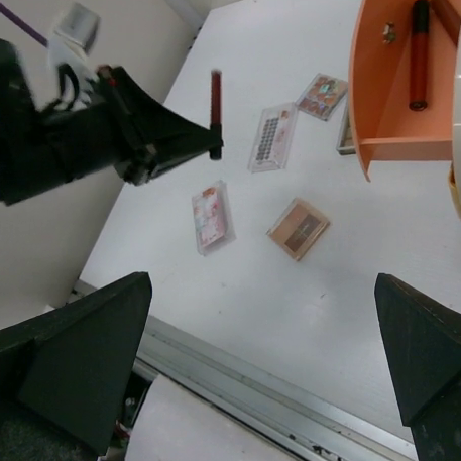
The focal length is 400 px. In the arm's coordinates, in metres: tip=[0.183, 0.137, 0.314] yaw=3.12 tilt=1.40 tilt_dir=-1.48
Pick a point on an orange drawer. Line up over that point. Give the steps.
Orange drawer: pixel (378, 85)
Spot straight below the gripper: (452, 380)
Error right in the image ≈ 0.031 m (measured parallel to the ground, though from here the point appears left of the landing spot)
Error up in the image ≈ 0.177 m
Image right, in the arm's axes = (cos(yaw), sin(yaw)) = (cos(3.12), sin(3.12)) = (-1.000, 0.022)
Image up, in the arm's axes = (-sin(yaw), cos(yaw)) = (-0.022, -1.000)
Move = error right × image right + error up × image up = 0.031 × (-1.000, 0.022) + 0.177 × (-0.022, -1.000) = (-0.035, -0.176) m
New position = tip + move = (0.183, 0.137) + (-0.035, -0.176) = (0.148, -0.039) m
Distance to move = √((-0.035)² + (-0.176)²) = 0.179 m
Lined up before the move (within 0.02 m)? 0.179 ≥ 0.02, so no
